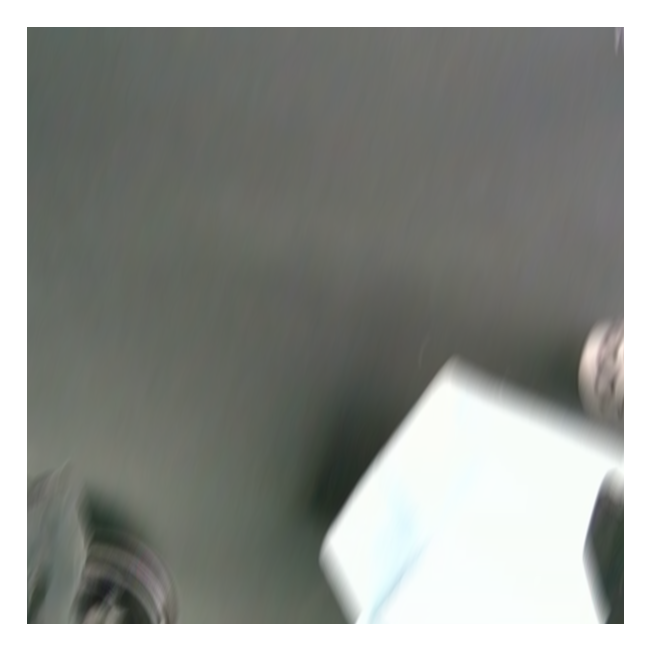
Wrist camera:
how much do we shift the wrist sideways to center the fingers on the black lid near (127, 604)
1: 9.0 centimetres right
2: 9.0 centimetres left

2

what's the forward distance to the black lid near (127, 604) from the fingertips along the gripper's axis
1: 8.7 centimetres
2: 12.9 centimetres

1

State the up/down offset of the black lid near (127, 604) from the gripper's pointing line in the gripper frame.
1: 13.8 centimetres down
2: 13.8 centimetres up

1

